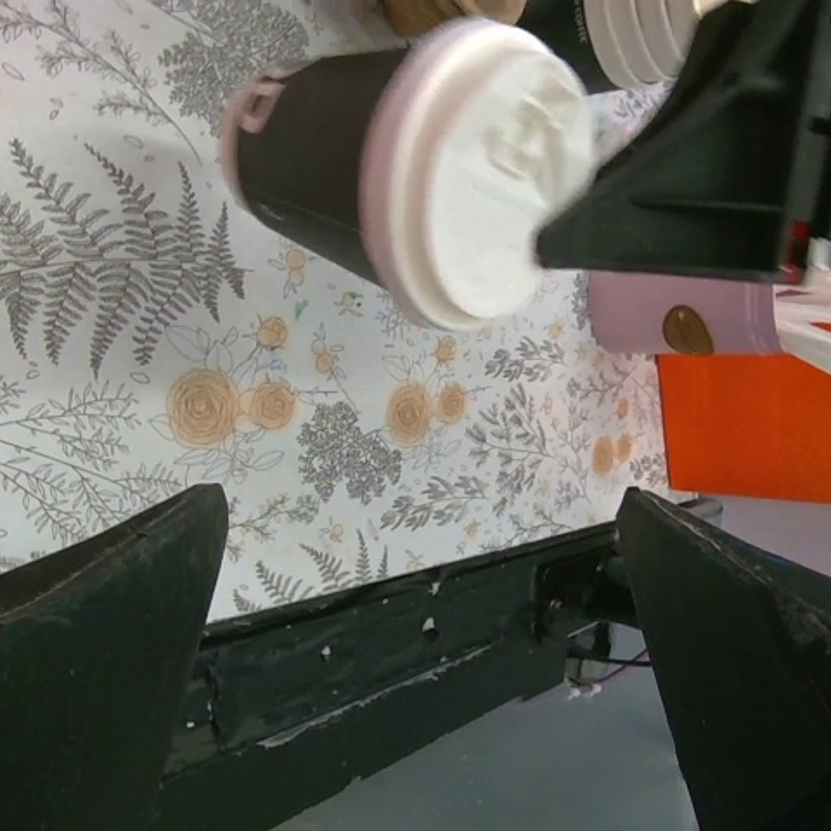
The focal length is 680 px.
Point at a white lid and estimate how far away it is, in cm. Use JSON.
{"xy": [480, 151], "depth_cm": 18.7}
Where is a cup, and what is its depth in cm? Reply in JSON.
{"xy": [418, 165], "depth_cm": 17.7}
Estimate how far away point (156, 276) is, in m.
0.323
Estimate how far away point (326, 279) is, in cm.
39.4
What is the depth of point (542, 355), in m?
0.557
